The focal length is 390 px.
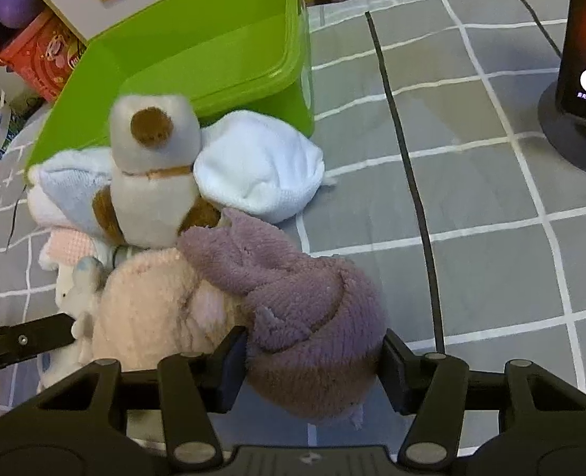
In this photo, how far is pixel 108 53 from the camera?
1.291 ft

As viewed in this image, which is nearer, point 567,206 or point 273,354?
point 273,354

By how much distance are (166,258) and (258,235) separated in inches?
2.65

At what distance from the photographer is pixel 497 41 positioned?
24.9 centimetres

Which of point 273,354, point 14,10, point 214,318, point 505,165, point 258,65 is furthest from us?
point 14,10

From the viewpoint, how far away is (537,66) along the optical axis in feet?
0.748

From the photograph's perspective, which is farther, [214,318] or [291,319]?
[214,318]

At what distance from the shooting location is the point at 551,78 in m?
0.220

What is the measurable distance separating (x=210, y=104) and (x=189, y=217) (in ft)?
0.232

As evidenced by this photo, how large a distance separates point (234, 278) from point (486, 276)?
131 mm

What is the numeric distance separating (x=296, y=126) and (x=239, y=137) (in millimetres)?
71

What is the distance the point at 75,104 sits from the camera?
0.348 meters

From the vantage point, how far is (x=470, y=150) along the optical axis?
22.2 centimetres

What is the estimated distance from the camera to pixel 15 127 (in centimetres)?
123.4

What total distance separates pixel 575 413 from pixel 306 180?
0.173 meters

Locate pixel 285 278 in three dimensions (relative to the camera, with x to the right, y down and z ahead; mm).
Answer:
(-3, 14, 138)

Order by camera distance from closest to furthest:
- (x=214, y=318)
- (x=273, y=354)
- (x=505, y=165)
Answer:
(x=273, y=354) → (x=214, y=318) → (x=505, y=165)

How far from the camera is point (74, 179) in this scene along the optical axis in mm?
211

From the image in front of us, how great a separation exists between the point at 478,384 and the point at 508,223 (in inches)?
5.69

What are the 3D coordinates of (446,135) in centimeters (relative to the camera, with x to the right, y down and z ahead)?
(9.7, -6.6, 23.2)

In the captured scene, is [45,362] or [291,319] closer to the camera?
[291,319]

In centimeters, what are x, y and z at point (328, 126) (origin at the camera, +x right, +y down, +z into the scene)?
(2.5, -7.9, 26.9)

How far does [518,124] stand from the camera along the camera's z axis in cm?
21.7
